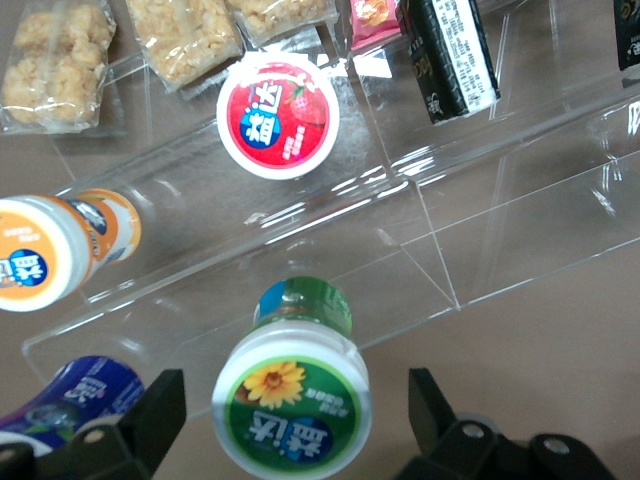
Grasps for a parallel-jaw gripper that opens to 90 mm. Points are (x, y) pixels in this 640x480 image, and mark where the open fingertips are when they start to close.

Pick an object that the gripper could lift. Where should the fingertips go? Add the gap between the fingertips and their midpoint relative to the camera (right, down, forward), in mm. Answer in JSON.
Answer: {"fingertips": [[229, 173], [341, 72]], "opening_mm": 77, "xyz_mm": [-21, -60, 198]}

